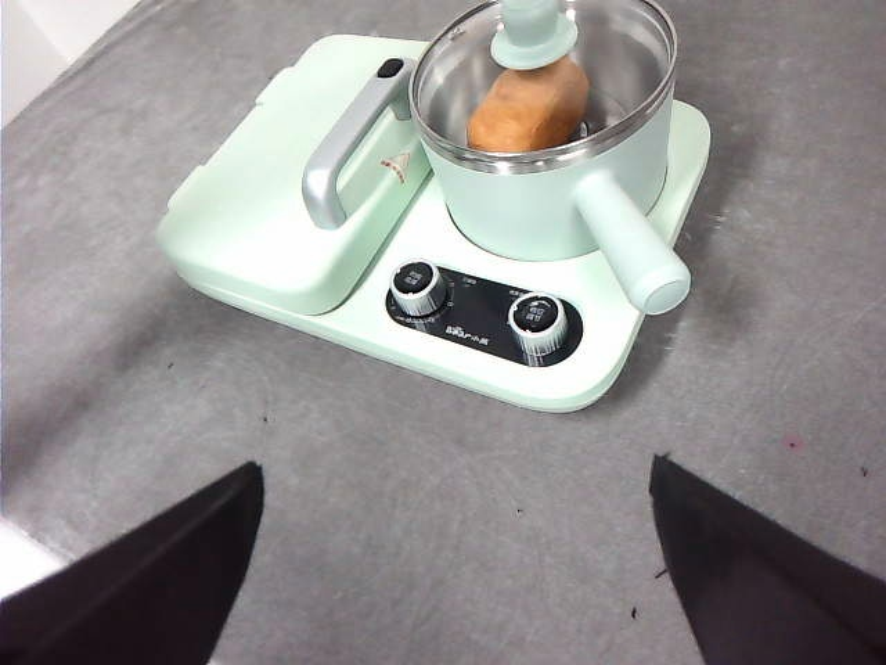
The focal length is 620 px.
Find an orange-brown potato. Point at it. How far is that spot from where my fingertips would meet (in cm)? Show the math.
Where the fingertips would meet: pixel (459, 480), depth ≈ 12.3 cm
Orange-brown potato: pixel (533, 107), depth ≈ 37.0 cm
Ahead = object depth - fingertip depth = 37.0 - 12.3 = 24.7 cm
Right of the fingertips ≈ 4.6 cm
Down from the fingertips ≈ -16.2 cm
Distance = √(ahead² + right² + down²) = √(24.7² + 4.6² + (-16.2)²) = 29.9 cm
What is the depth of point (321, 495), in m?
0.417
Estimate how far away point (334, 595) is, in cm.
37.9
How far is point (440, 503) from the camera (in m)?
0.394
